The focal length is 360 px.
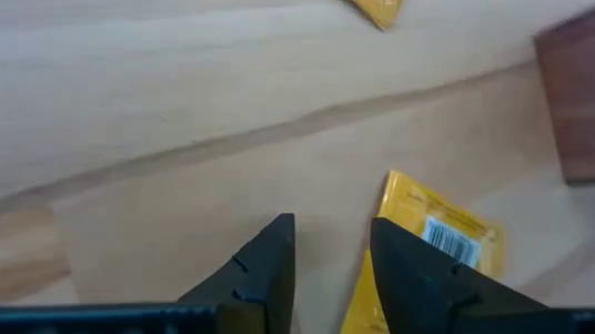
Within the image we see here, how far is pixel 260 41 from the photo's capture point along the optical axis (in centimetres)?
11.7

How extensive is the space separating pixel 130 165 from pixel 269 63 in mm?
53

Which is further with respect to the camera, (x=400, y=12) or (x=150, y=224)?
(x=400, y=12)

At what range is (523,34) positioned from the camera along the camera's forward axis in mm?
172

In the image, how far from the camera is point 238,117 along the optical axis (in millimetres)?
111

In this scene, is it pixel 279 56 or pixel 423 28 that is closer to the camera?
pixel 279 56

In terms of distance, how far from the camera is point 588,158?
0.161m

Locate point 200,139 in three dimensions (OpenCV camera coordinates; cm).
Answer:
(-2.8, -0.8, 10.6)

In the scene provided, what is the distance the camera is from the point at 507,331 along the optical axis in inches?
1.83

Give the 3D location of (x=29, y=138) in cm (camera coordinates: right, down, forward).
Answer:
(-6.6, -0.7, 8.9)

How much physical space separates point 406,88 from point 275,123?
0.189ft

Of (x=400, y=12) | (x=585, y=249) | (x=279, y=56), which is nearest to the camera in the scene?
(x=279, y=56)

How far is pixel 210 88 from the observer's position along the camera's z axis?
0.356 ft

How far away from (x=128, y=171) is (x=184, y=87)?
2.9cm

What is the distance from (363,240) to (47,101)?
0.102 meters

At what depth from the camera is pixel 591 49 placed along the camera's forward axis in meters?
0.150

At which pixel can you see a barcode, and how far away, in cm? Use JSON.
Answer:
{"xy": [435, 232], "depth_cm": 13.4}

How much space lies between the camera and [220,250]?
0.344ft
